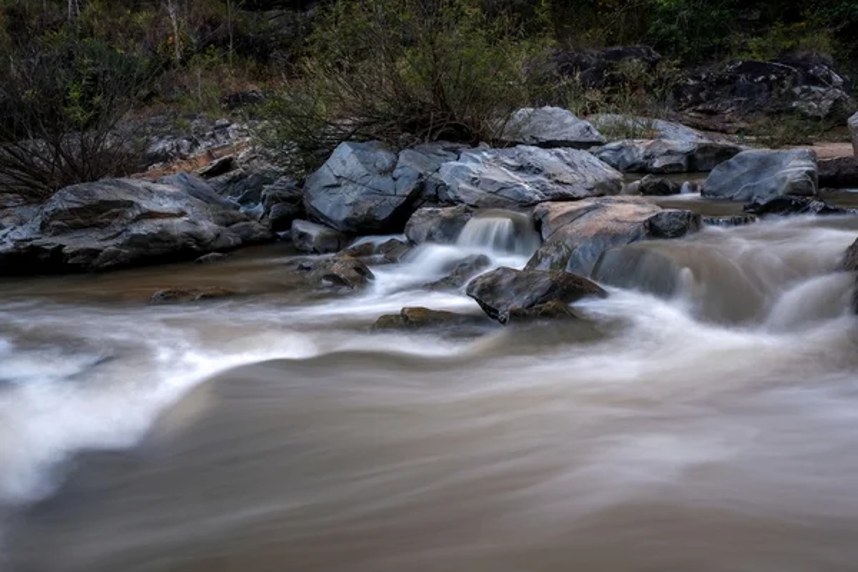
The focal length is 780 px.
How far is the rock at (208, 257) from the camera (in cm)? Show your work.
Opposite edges: (194, 260), (227, 255)
Physical span: about 31.7 cm
Apparent span = sqrt((227 - 194)^2 + (260 - 255)^2) = 33 px
Distance = focal length * physical span / apparent span = 780 * 31.7 / 33 = 749.3 cm
